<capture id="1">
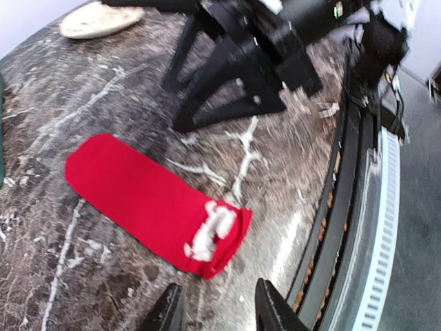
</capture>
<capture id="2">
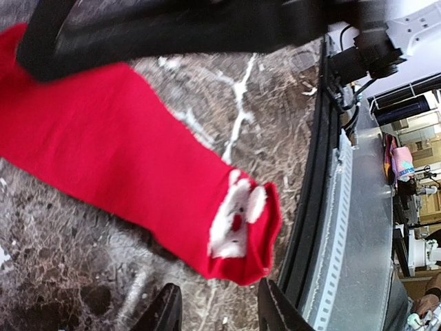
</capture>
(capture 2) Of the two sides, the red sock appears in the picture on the left.
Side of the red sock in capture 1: left.
